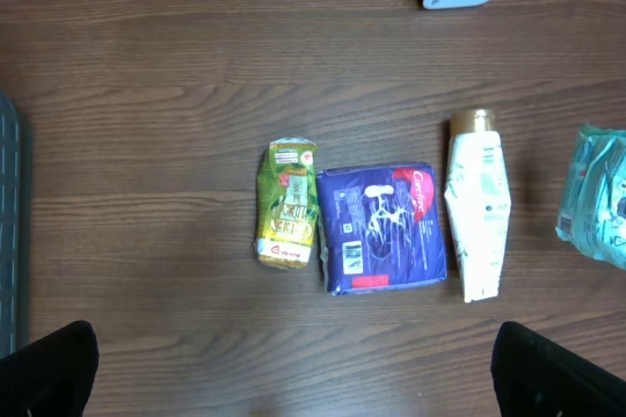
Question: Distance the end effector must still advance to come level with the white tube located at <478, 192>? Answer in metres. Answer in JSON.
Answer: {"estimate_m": 0.31}

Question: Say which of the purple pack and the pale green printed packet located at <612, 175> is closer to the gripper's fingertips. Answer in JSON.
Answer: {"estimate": "purple pack"}

